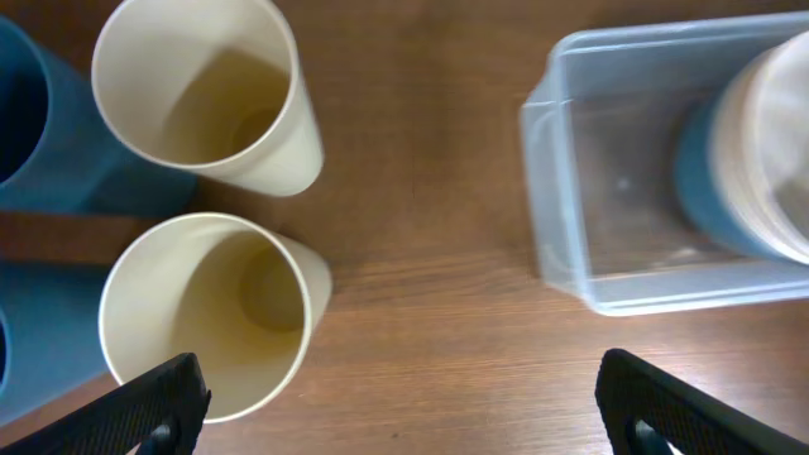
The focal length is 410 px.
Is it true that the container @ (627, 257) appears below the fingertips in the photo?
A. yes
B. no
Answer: B.
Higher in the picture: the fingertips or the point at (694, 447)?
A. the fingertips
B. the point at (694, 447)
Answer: A.
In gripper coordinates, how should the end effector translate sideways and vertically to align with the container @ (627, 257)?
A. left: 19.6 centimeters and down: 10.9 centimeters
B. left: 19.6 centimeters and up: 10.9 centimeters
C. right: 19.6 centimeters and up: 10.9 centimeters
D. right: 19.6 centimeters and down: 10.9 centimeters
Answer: D.
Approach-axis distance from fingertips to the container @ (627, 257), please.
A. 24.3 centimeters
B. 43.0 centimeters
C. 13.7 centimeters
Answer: A.
